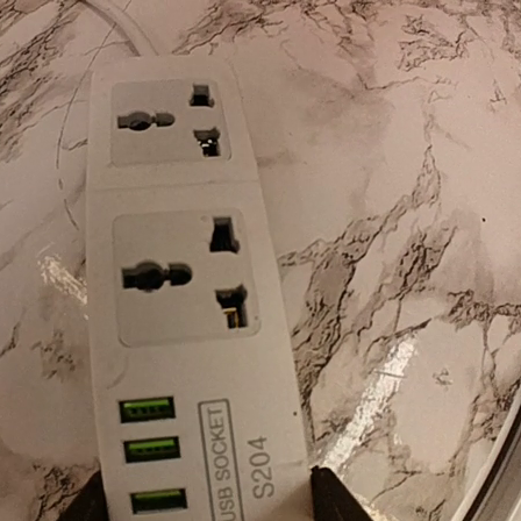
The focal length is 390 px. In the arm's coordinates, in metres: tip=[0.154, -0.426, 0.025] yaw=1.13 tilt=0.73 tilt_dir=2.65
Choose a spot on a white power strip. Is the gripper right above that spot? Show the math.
White power strip: pixel (199, 413)
Spot straight below the gripper: (214, 491)
Offset right in the image ≈ -0.004 m
Offset up in the image ≈ 0.022 m
Image right, in the arm's axes = (cos(yaw), sin(yaw)) = (cos(1.13), sin(1.13)) = (0.427, 0.904)
Image up, in the arm's axes = (-sin(yaw), cos(yaw)) = (-0.904, 0.427)
Move = offset right × image right + offset up × image up = -0.004 × (0.427, 0.904) + 0.022 × (-0.904, 0.427) = (-0.022, 0.006) m
Target = tip + move = (0.154, -0.426) + (-0.022, 0.006) = (0.132, -0.420) m
Distance to move = √((-0.022)² + 0.006²) = 0.023 m
Lined up (within 0.02 m)? 0.023 ≥ 0.02, so no
